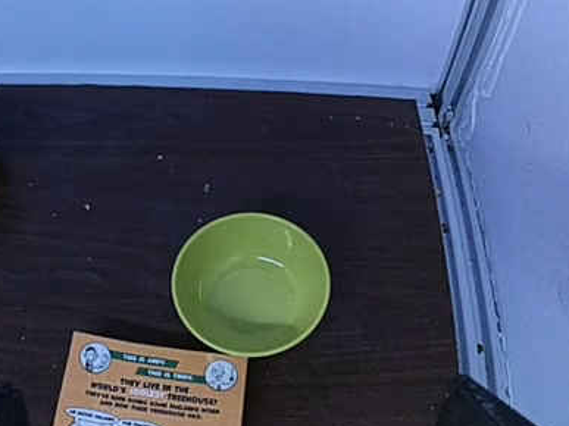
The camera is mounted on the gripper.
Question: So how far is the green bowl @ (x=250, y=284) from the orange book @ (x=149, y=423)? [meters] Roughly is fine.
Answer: 0.14 meters

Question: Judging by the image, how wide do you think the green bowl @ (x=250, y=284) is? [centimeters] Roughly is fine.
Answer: 11 centimeters

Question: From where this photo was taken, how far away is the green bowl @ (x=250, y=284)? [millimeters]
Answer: 384 millimeters

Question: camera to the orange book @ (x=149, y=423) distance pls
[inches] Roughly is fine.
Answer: 12 inches

